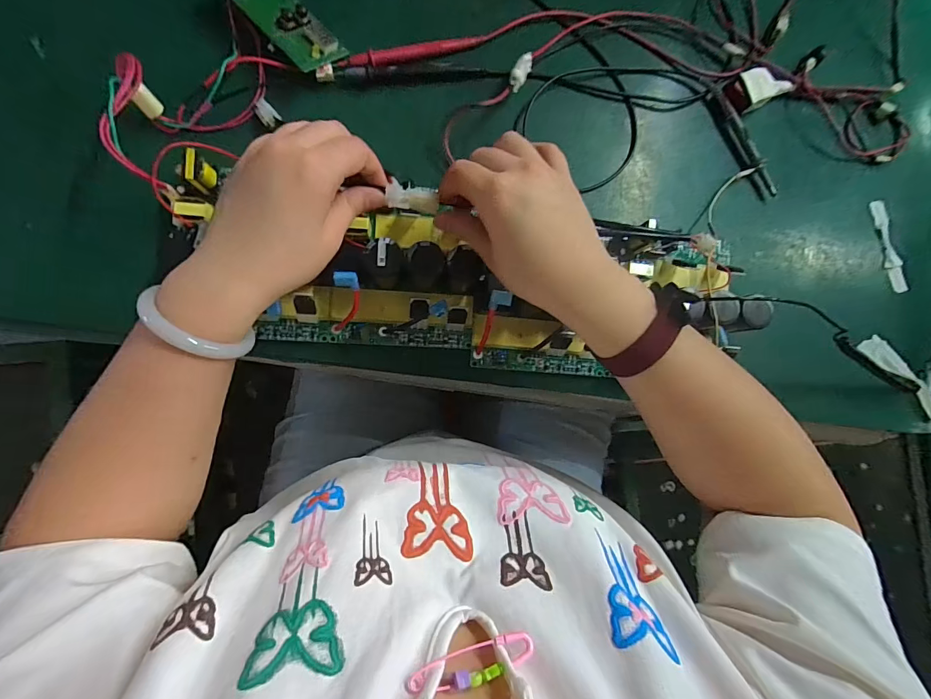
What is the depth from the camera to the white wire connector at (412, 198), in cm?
29.6
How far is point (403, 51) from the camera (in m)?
0.36
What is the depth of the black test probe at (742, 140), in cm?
39.9
